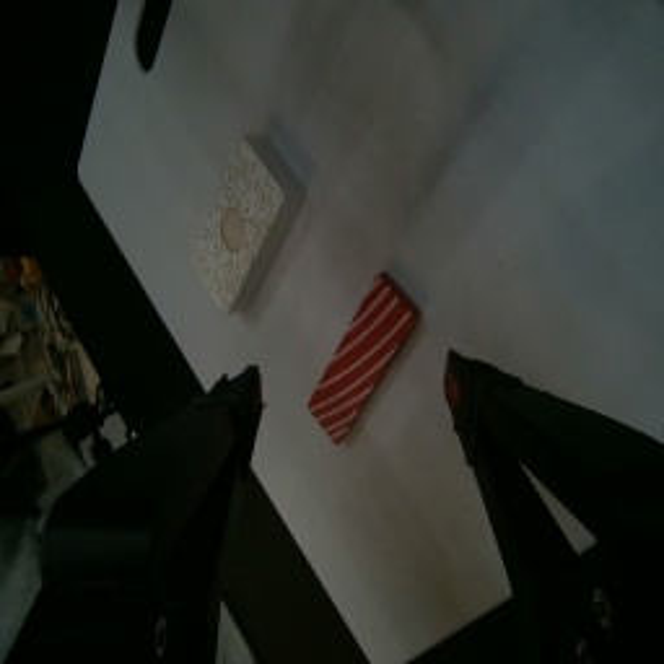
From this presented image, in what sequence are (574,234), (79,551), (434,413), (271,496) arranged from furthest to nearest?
(271,496) → (434,413) → (574,234) → (79,551)

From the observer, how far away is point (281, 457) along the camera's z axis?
0.912 ft

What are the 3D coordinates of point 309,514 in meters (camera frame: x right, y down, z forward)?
(-0.016, 0.093, 0.273)

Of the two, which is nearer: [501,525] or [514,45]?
[501,525]

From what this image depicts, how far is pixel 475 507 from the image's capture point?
0.709ft

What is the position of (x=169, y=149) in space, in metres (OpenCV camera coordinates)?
(-0.118, -0.097, 0.290)

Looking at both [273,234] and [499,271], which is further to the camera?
[273,234]

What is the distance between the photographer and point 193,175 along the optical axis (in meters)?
0.283

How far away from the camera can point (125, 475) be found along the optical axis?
0.263ft

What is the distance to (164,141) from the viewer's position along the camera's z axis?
292 mm

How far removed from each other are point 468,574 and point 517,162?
0.164 meters

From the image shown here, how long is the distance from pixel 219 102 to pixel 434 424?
0.201 meters

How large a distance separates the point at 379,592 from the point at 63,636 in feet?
0.722

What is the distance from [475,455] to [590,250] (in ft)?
0.330

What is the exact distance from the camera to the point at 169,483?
0.257 feet

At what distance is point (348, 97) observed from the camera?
22.0 cm

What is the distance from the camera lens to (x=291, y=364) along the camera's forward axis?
10.36 inches

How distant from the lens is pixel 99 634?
0.065 meters

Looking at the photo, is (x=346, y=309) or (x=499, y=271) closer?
(x=499, y=271)

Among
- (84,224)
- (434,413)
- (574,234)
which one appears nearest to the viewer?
(574,234)

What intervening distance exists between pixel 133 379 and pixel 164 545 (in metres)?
0.308

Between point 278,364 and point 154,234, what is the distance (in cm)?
13.1

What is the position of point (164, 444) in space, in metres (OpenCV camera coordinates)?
(-0.038, 0.019, 0.092)
